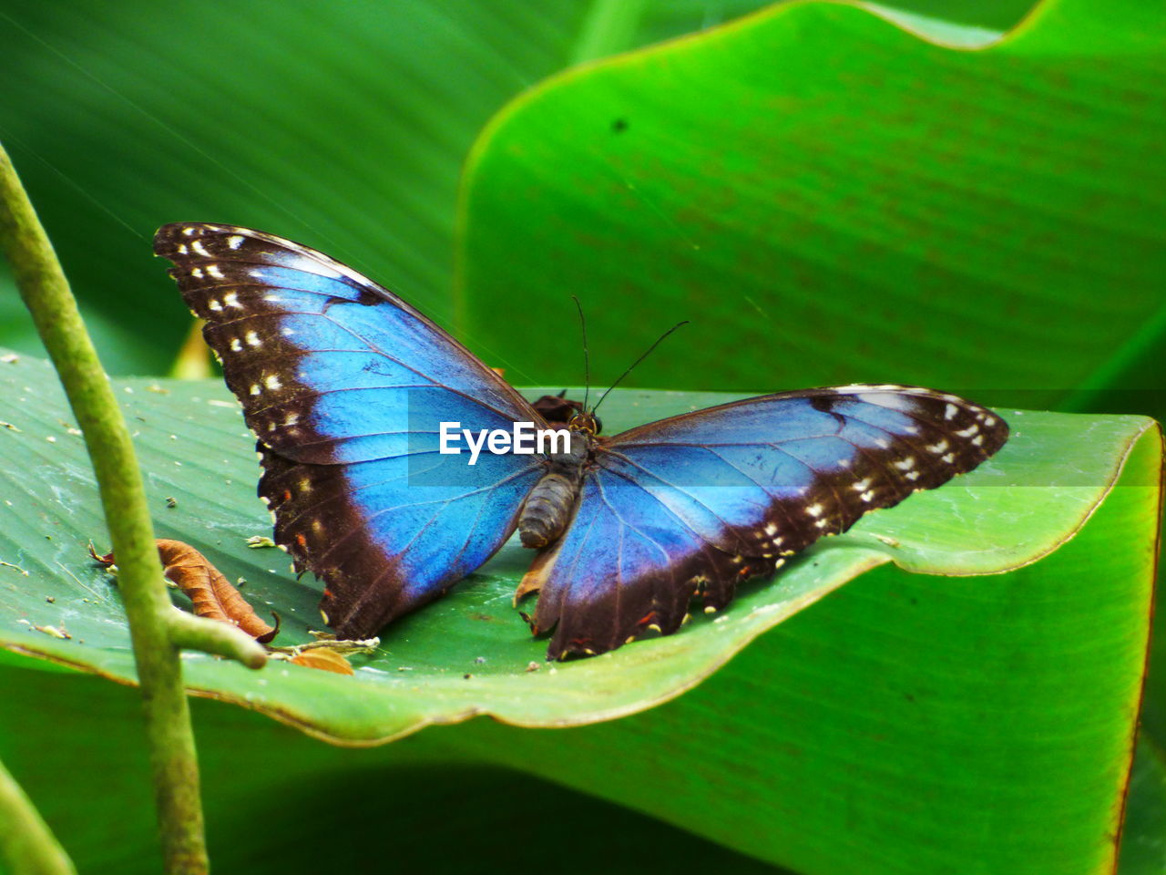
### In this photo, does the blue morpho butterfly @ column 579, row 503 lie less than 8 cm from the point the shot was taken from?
No

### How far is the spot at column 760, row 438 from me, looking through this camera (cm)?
About 17.4 cm

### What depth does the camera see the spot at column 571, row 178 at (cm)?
About 22.8 cm

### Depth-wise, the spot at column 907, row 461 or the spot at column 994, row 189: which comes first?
The spot at column 907, row 461

